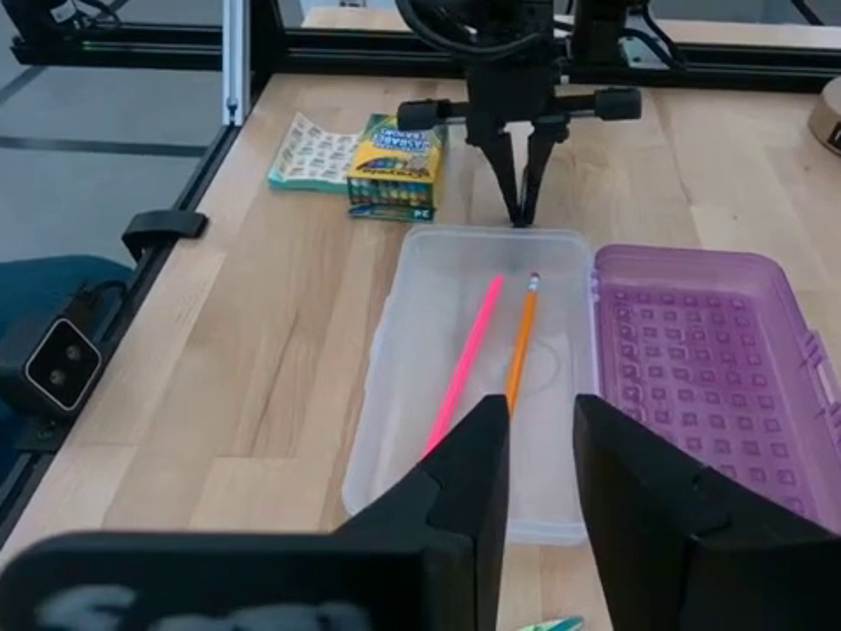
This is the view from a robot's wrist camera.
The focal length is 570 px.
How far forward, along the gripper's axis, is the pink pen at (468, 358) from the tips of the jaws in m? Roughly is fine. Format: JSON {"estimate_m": 0.24}
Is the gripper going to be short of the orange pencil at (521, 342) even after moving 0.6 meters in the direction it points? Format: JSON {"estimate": false}
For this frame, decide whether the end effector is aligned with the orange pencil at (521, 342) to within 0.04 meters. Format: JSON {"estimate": false}
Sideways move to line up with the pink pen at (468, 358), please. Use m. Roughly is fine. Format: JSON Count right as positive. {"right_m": -0.02}
